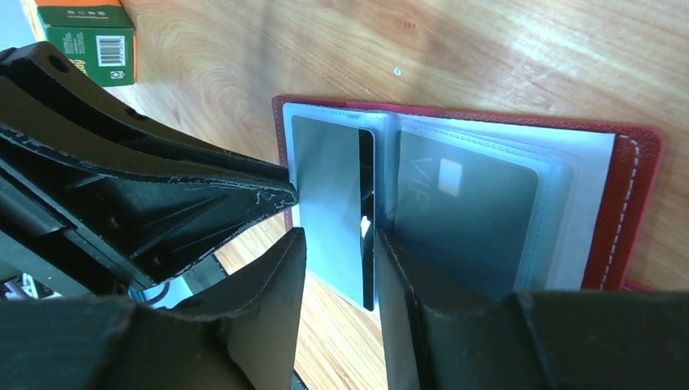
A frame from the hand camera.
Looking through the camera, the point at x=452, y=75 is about 111 millimeters away.
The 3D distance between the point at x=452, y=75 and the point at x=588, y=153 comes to 45 millimeters.
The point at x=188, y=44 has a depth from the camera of 249 millimeters.
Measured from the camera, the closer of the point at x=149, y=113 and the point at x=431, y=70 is the point at x=431, y=70.
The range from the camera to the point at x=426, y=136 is 122 millimeters.
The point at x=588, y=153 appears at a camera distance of 89 millimeters.
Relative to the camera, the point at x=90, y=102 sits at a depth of 138 millimeters.
